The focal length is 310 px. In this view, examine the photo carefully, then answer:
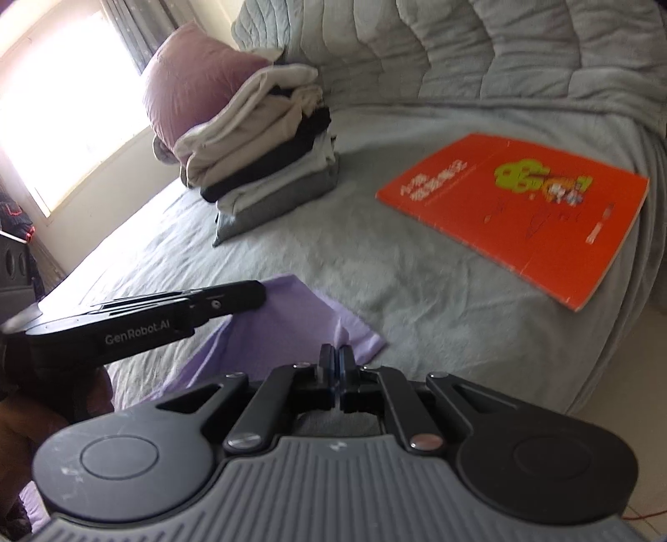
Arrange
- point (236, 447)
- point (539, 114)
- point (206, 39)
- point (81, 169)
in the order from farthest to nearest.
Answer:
point (81, 169) → point (206, 39) → point (539, 114) → point (236, 447)

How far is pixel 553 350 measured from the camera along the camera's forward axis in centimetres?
14.0

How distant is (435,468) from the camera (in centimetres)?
4.9

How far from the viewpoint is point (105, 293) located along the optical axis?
61.4 centimetres

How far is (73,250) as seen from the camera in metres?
2.08

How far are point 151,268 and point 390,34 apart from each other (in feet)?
2.11

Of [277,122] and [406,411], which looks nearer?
[406,411]

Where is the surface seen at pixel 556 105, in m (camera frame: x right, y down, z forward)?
(0.258, -0.200, 0.251)

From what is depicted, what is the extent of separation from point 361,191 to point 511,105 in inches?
9.32

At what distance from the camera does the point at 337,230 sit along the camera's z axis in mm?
320

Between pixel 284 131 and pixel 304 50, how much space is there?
0.58 metres

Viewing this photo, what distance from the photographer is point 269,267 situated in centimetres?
32.7

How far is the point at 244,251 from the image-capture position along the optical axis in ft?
1.30

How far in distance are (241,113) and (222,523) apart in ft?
1.26

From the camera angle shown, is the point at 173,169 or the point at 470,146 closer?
the point at 470,146

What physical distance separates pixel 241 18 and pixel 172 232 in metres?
1.21

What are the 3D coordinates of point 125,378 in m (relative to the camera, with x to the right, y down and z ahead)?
(-0.250, 0.121, 0.293)

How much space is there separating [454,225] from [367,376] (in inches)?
7.23

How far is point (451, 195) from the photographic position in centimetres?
26.6

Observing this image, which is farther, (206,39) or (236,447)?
(206,39)

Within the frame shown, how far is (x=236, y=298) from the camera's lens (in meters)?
0.17

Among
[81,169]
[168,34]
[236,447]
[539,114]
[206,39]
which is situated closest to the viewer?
[236,447]

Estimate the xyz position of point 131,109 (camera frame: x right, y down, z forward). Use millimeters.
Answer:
(-1826, -1500, 2020)
